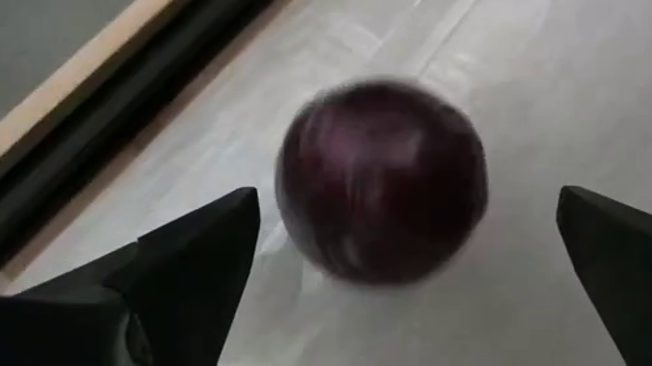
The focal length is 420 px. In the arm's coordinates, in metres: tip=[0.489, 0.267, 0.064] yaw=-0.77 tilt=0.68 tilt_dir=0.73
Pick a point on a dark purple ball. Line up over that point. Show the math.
Dark purple ball: at (382, 181)
Where the gripper would land: (405, 212)
Offset right in the image ~ -0.007 m
Offset up in the image ~ 0.009 m
Image right, in the arm's axes = (cos(yaw), sin(yaw)) = (cos(-0.77), sin(-0.77)) = (0.718, -0.696)
Image up, in the arm's axes = (-sin(yaw), cos(yaw)) = (0.696, 0.718)
Move = offset right * image right + offset up * image up = -0.007 * (0.718, -0.696) + 0.009 * (0.696, 0.718) = (0.001, 0.011) m
Goal = tip + move = (0.489, 0.267) + (0.001, 0.011) = (0.490, 0.278) m
Distance to move = sqrt(0.001**2 + 0.011**2) = 0.011 m
Already lined up (within 0.02 m)? 0.011 < 0.02, so yes
